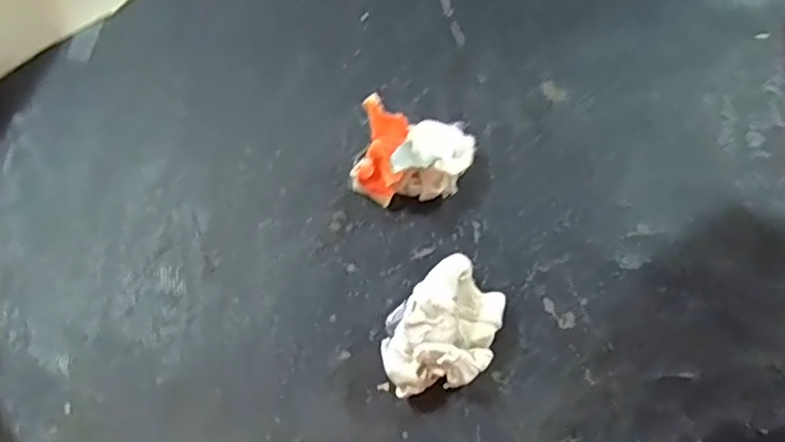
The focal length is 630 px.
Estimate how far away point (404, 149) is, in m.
0.315
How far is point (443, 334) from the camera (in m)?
0.289
